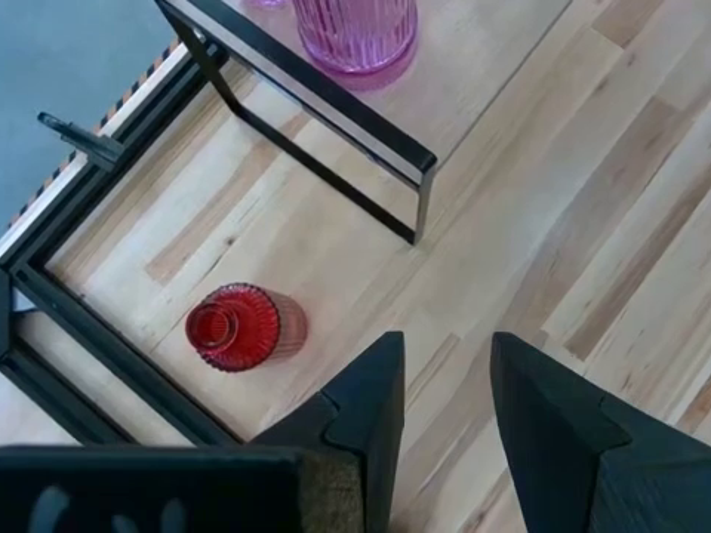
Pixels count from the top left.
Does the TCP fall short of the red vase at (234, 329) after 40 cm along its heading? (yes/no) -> no
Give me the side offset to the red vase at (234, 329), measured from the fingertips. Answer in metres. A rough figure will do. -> left: 0.12 m
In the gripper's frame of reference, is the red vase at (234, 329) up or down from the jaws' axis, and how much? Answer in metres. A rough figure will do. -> down: 0.07 m
